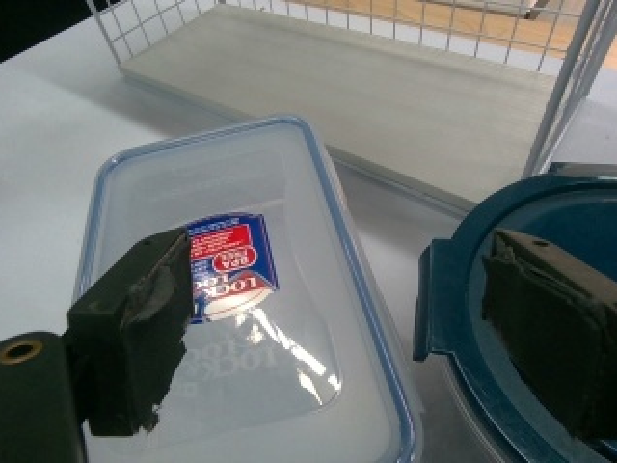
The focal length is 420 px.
**Depth to the blue container at (x=590, y=240), please.**
~0.179 m

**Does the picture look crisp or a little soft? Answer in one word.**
Soft

**What's the depth to pixel (x=311, y=381)?**
~0.144 m

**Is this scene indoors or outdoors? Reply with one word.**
Indoors

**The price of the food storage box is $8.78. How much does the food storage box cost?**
The food storage box costs $8.78.

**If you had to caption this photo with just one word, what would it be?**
Containers

